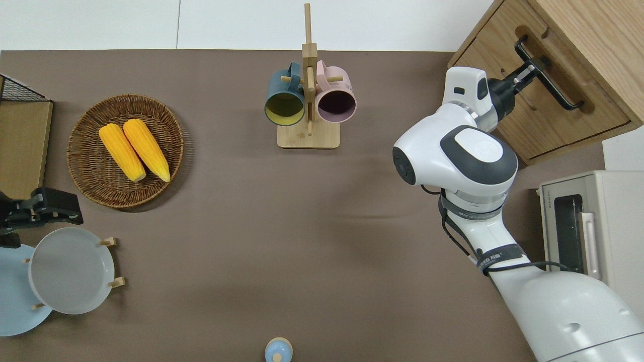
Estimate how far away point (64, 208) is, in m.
0.452
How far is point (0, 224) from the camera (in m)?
0.399
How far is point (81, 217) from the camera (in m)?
0.510
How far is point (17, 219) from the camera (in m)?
0.432
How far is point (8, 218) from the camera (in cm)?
42.3
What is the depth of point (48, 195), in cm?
43.5
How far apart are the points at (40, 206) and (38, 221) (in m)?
0.041
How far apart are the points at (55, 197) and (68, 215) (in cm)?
4.2
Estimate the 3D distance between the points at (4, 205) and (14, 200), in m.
0.019
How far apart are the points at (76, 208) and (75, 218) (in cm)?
4.1
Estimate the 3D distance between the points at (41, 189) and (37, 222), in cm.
5.0
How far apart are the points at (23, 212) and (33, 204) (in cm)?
1.5
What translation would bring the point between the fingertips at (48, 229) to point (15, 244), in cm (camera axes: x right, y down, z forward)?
-3.7, 1.9, -1.4
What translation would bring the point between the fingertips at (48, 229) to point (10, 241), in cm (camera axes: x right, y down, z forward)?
-3.8, 1.4, -2.0
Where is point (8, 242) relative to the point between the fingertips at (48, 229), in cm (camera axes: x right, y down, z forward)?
-3.7, 1.4, -2.4
